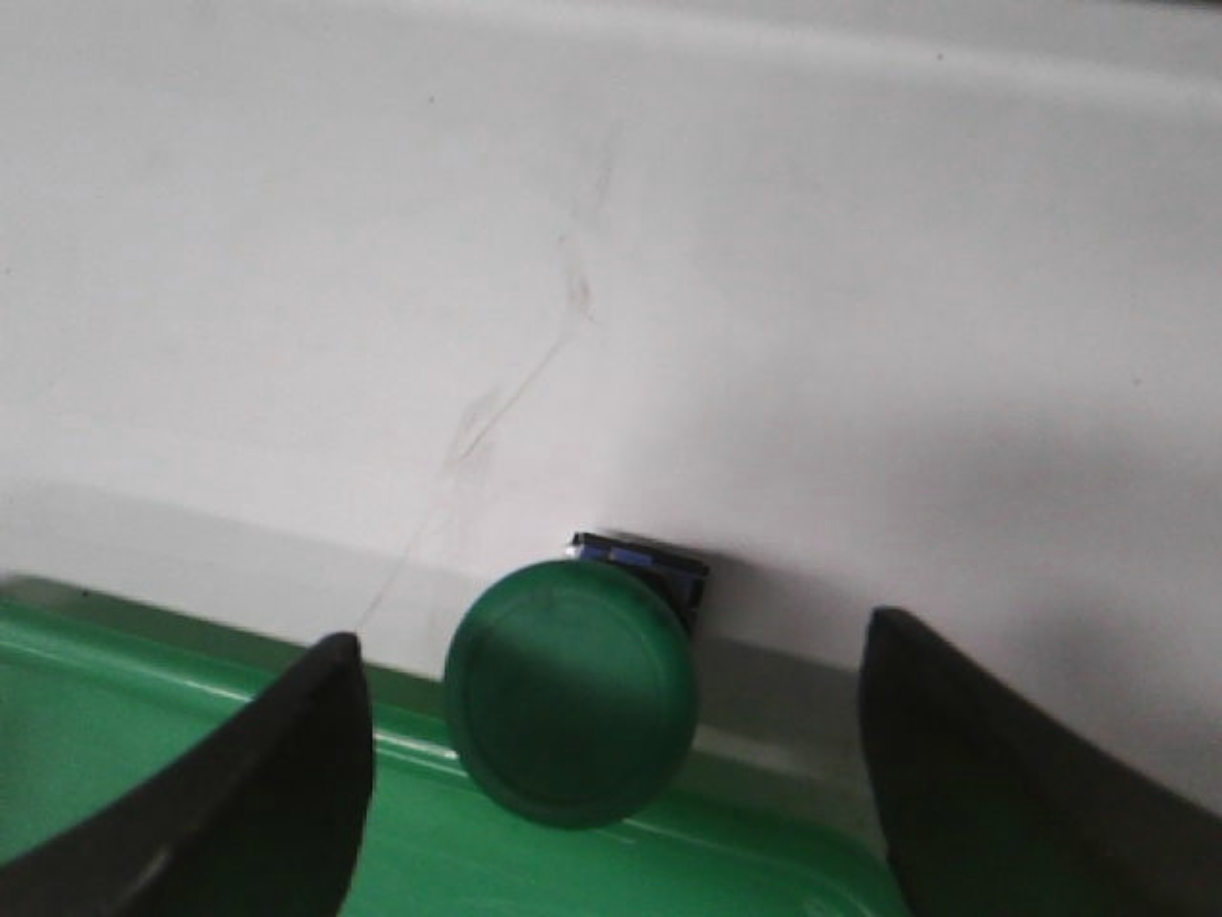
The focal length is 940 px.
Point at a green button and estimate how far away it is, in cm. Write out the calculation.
Location: (569, 679)
Opposite edges: (570, 562), (570, 826)
Size in the image = 826 - 562 = 264 px
Physical size ≈ 3.7 cm
Distance from the camera = focal length * physical size / size in the image = 940 * 3.7 / 264 = 13.2 cm
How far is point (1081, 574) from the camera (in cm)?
20.0
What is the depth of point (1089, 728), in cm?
19.7
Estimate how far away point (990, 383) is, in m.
0.206
